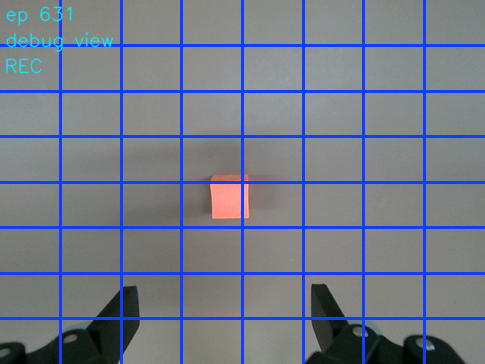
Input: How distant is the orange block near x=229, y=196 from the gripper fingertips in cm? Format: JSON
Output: {"estimate_cm": 30.9}
